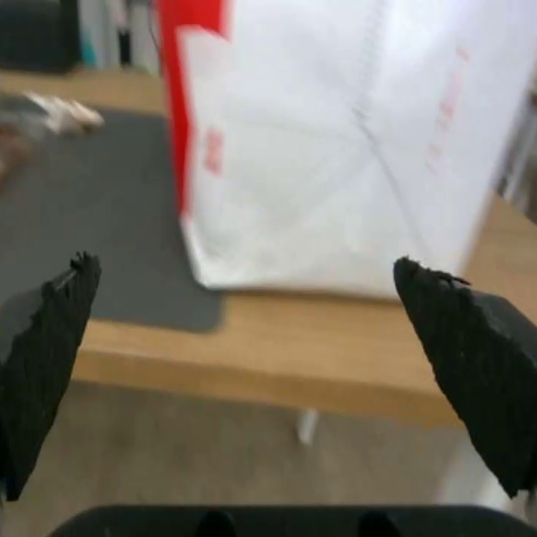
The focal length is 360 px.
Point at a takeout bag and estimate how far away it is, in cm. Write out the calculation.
Position in the image: (346, 142)
Opposite edges: (174, 150), (505, 150)
Apparent size = 505 − 174 = 331 px
Physical size ≈ 23.2 cm
Depth = focal length × physical size ÷ apparent size = 360 × 23.2 ÷ 331 = 25.2 cm
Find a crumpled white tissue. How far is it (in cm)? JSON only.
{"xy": [65, 112], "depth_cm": 46.6}
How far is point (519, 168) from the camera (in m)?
1.258
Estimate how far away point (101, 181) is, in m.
0.404
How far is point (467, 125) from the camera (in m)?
0.235
